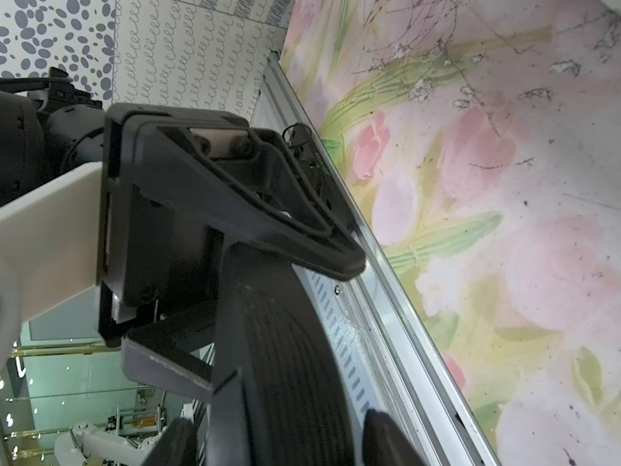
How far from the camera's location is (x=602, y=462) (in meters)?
0.213

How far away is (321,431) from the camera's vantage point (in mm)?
87

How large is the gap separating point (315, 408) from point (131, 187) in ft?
0.320

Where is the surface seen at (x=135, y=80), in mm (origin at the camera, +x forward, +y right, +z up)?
(631, -302, 245)

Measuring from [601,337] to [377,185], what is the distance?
0.685 ft

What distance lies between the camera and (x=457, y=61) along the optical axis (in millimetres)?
299

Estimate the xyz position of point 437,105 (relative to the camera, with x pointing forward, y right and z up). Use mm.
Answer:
(316, 100, 96)

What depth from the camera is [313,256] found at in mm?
119

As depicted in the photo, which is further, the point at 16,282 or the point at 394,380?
the point at 394,380

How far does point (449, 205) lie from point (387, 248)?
0.081 meters

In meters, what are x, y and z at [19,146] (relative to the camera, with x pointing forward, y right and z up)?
(0.168, -0.137, 0.038)

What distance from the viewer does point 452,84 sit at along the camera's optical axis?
30.2 cm

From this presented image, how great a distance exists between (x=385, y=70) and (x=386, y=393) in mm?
279

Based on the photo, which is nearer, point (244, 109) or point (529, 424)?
point (529, 424)

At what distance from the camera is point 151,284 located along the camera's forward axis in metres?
0.161

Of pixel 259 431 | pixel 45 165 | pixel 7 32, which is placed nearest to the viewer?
pixel 259 431

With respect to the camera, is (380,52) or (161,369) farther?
(380,52)

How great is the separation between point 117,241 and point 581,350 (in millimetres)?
237

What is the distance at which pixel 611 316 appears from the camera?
8.24 inches

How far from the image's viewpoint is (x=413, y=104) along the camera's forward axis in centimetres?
34.1

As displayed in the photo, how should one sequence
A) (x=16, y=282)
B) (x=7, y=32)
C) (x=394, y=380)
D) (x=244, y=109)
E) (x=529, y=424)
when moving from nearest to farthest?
(x=16, y=282)
(x=529, y=424)
(x=394, y=380)
(x=7, y=32)
(x=244, y=109)

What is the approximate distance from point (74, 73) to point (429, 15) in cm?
55.8

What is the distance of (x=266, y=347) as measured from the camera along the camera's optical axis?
0.092 meters
